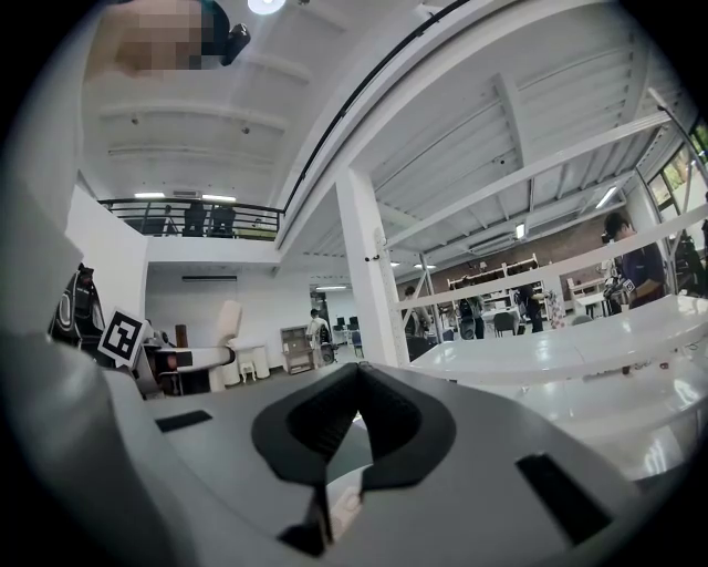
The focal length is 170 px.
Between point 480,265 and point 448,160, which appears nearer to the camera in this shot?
point 448,160

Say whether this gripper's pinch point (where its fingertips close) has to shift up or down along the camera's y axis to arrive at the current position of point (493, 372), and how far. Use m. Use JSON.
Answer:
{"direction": "down", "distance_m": 0.381}

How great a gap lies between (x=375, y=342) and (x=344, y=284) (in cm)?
463.2

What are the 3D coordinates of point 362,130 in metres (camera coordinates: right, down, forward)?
(0.039, -1.270, 1.111)

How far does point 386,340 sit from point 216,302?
4.17 meters

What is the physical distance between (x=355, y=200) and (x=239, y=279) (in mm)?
3868

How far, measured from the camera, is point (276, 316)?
3997 mm

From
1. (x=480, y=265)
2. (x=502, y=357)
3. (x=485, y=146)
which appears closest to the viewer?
(x=502, y=357)

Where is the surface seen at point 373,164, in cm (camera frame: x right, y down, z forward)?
(13.9, -104.2, 129.8)

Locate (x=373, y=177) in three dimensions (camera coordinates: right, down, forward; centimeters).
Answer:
(18.8, -124.8, 180.2)

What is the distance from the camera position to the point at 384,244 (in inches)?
44.70

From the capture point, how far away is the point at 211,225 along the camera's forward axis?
2802 millimetres

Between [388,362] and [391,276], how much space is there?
58.5 centimetres

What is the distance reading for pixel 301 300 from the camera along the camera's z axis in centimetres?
447.1

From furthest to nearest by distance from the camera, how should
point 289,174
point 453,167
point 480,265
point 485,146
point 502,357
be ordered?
point 480,265, point 289,174, point 453,167, point 485,146, point 502,357

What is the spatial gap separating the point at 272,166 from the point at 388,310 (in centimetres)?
592.8

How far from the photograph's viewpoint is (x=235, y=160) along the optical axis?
3818 millimetres

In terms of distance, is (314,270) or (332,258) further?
(314,270)

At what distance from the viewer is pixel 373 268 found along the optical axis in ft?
3.72

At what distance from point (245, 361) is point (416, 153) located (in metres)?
4.79

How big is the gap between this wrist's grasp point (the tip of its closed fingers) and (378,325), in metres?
0.98

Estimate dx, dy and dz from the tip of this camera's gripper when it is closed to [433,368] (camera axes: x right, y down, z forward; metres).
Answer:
(0.462, 0.466, 0.788)

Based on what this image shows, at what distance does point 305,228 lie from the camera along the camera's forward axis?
7.312 ft

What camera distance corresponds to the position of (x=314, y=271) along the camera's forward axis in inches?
192.72

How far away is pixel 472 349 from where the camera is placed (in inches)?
40.55

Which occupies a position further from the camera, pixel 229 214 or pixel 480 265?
pixel 480 265

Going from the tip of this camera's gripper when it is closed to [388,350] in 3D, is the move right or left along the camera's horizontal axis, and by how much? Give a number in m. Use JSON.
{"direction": "right", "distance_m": 0.213}
